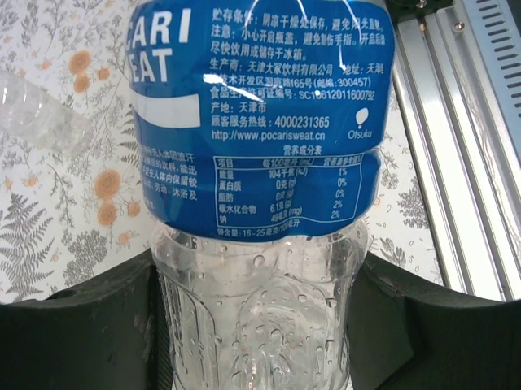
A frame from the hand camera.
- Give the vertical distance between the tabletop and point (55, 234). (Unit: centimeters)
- 0.0 cm
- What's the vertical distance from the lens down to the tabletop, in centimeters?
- 34.4 cm
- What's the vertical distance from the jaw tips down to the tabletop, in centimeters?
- 19.9 cm
